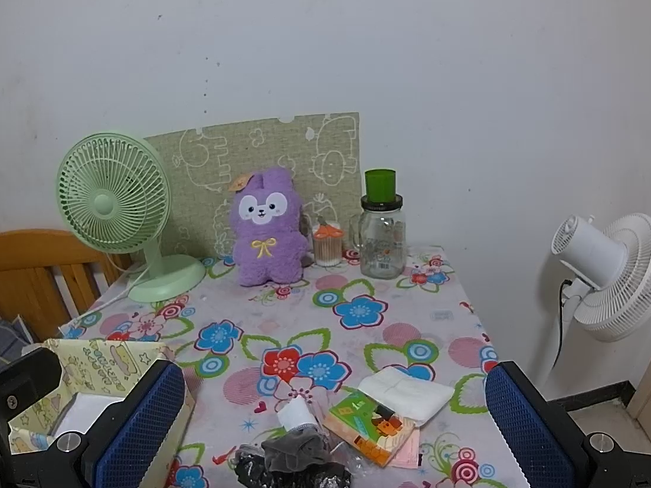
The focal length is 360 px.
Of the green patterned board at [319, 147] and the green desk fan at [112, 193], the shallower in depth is the green desk fan.
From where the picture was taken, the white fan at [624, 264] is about 56.0 centimeters away.
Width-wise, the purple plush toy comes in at 12.2 centimeters.
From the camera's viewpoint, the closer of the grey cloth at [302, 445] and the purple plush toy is the grey cloth.
